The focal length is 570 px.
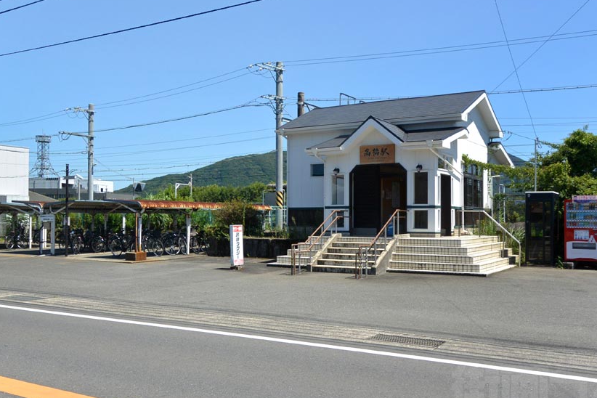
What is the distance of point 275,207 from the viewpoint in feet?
93.9

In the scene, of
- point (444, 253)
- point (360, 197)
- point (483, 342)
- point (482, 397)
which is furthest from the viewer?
point (360, 197)

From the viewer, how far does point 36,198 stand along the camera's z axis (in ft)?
185

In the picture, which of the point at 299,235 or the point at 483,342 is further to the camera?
the point at 299,235

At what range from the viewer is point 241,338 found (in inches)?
326

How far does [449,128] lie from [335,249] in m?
6.33

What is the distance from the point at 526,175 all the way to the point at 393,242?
709cm

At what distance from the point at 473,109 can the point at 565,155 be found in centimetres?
785

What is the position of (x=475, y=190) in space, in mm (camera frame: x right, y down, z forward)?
(7116, -336, 22828)

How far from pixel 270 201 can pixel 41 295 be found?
24610 mm

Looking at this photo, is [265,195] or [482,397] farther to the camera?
[265,195]

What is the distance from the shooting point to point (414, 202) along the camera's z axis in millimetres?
19578

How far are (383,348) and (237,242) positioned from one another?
10951 mm

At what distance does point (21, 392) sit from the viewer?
5659 mm

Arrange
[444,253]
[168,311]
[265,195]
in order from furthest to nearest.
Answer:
[265,195] > [444,253] > [168,311]

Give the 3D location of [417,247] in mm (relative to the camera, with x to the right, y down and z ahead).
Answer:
(3781, 1528, 17955)

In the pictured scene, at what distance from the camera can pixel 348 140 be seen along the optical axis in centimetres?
2008

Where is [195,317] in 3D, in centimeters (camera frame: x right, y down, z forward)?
(-183, 210, 1010)

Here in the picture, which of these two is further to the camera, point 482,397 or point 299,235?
point 299,235

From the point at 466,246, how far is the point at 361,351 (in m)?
10.9

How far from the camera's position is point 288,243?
2156cm

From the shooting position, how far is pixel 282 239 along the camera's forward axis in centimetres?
2180

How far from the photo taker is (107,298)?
12534mm
